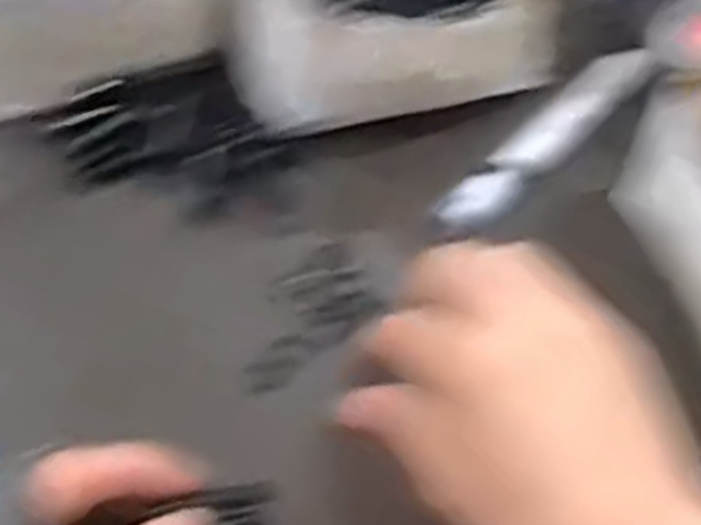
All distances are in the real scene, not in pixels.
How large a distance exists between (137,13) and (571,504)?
0.951ft

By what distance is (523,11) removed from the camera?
0.491 meters

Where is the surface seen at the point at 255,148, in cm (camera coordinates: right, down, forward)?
(-4.4, -5.3, 48.5)

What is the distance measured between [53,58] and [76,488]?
0.231m

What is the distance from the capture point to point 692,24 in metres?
0.494

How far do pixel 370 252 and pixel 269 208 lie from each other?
0.051 meters

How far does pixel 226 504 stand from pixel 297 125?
20.7 cm

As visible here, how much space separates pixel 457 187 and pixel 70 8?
190 mm

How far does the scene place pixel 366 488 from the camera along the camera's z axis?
47.0 centimetres

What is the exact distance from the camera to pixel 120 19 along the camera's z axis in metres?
0.478

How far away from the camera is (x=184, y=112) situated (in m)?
0.493

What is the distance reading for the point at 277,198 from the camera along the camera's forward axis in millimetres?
477

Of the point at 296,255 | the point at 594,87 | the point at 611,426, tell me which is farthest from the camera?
the point at 594,87

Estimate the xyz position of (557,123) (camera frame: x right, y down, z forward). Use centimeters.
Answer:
(9.9, -6.7, 50.9)

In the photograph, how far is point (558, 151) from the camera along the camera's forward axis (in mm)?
496

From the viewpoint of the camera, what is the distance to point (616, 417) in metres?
0.338

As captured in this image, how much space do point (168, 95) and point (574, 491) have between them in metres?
0.270

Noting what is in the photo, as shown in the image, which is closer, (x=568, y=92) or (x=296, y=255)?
(x=296, y=255)

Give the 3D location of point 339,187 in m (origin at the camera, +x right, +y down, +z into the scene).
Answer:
(-0.005, -0.034, 0.480)

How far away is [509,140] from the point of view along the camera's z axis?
50.3 centimetres

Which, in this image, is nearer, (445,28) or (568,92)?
(445,28)

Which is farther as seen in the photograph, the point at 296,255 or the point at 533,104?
the point at 533,104

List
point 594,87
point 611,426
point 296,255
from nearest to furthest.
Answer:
point 611,426 < point 296,255 < point 594,87
